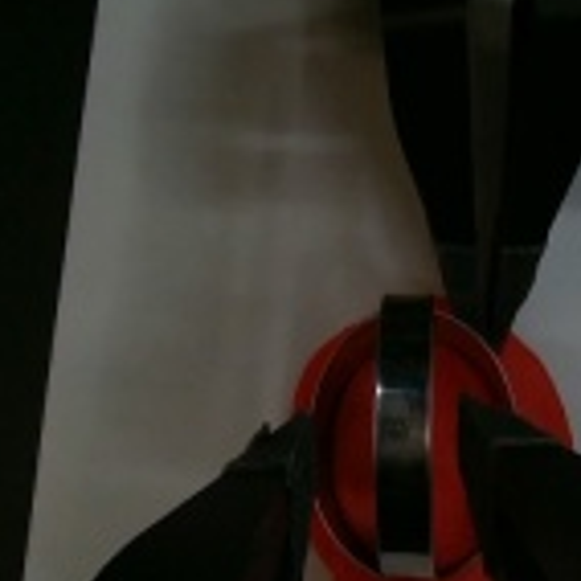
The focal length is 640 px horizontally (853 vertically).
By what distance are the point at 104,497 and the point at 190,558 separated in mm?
142

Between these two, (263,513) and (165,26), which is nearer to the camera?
(263,513)

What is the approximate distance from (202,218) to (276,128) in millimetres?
36

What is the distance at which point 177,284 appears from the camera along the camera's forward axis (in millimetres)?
229

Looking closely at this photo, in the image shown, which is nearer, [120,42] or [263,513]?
[263,513]

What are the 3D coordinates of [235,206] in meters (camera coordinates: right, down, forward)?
(-0.019, -0.022, 0.232)

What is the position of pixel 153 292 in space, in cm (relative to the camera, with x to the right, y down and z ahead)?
(-4.7, 0.1, 23.0)

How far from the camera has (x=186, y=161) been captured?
23.8 cm

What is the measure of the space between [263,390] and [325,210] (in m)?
0.052

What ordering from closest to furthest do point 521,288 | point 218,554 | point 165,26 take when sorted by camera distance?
point 218,554 → point 521,288 → point 165,26

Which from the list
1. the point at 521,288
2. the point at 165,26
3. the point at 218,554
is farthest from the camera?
the point at 165,26

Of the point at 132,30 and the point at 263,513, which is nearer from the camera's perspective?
the point at 263,513

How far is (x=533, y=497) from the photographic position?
0.308ft

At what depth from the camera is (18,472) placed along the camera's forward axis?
0.733 feet

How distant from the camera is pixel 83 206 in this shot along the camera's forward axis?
240 mm

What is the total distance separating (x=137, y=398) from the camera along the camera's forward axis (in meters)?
0.222

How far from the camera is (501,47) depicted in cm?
23.1

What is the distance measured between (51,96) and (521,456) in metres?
0.209

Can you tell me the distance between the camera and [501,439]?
0.369 feet

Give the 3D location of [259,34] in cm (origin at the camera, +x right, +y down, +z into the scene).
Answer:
(-1.1, -7.0, 24.5)

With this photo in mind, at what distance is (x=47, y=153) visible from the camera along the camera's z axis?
0.248 metres

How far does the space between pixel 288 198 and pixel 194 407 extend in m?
0.063

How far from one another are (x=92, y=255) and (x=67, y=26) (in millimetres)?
71
